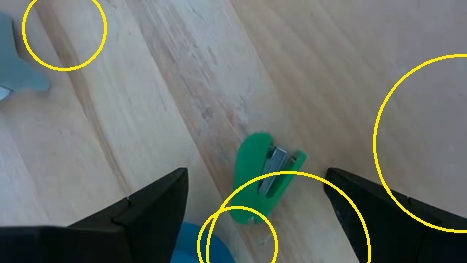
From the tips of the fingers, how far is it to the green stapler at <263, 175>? Approx. 12 millimeters
